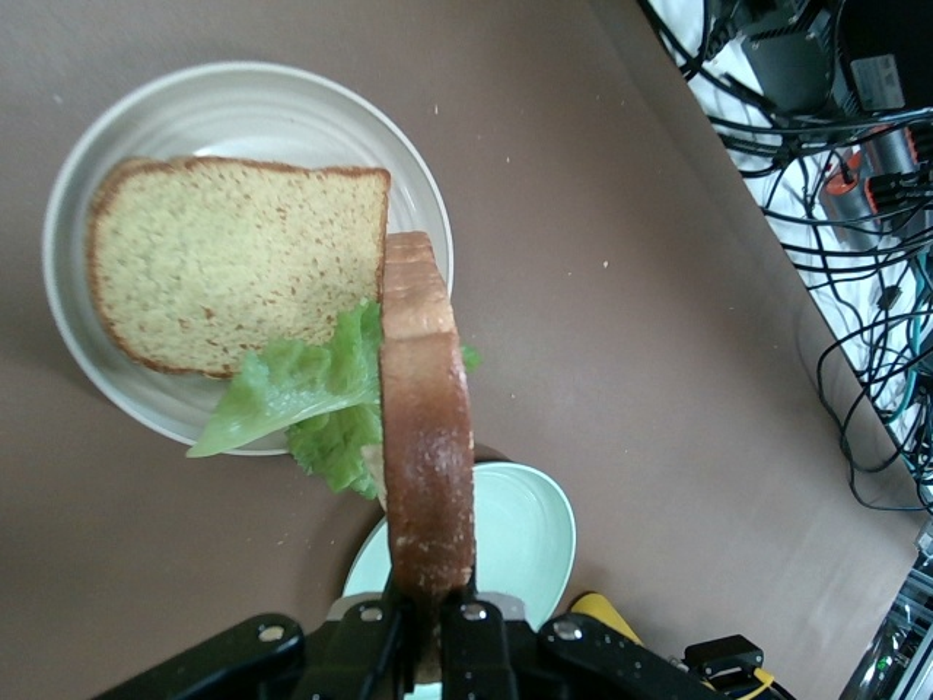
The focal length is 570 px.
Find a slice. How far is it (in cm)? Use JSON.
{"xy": [219, 255], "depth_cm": 28.0}
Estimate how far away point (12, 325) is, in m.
0.264
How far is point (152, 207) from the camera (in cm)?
26.0
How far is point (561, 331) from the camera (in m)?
0.442
